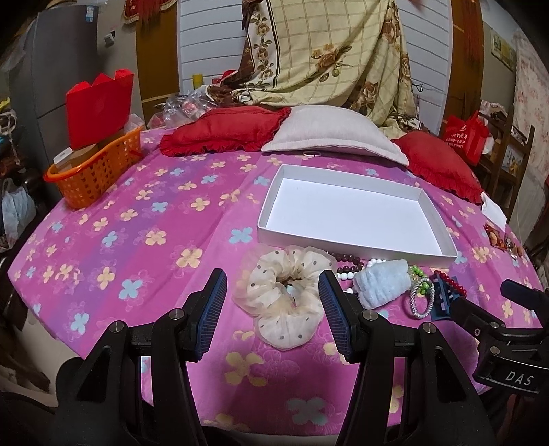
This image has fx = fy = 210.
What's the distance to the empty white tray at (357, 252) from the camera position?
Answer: Around 28 cm
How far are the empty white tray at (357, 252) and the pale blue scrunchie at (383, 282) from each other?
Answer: Around 7 cm
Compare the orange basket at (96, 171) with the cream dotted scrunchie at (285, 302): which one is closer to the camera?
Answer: The cream dotted scrunchie
